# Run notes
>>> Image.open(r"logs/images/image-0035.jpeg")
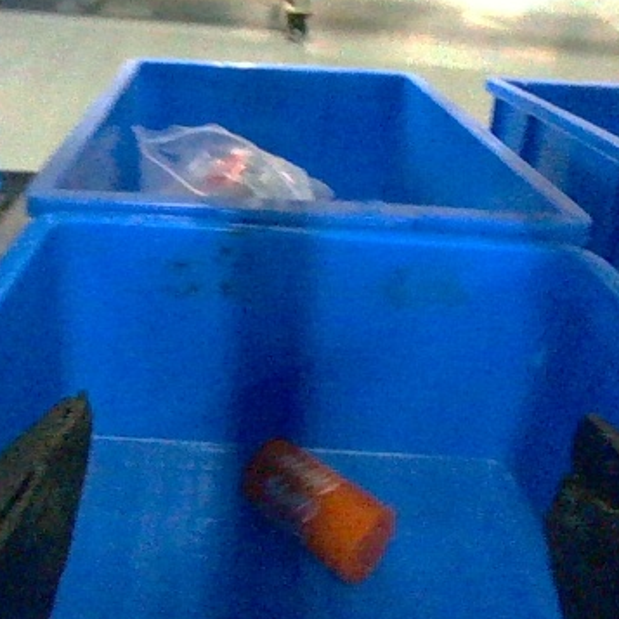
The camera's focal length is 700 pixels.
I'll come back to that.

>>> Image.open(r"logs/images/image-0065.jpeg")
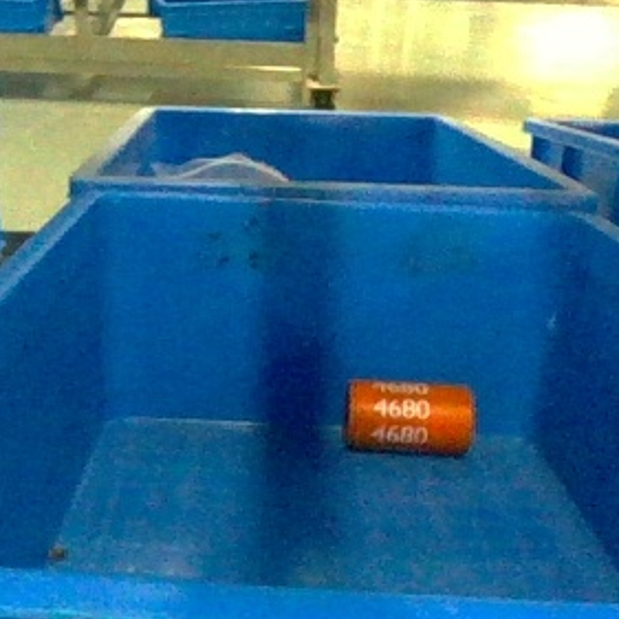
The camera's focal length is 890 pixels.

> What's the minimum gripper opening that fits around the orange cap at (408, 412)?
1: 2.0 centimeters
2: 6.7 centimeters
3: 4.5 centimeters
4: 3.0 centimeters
3
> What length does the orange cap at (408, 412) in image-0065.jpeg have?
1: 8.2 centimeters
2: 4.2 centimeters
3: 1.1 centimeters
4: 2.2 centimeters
1
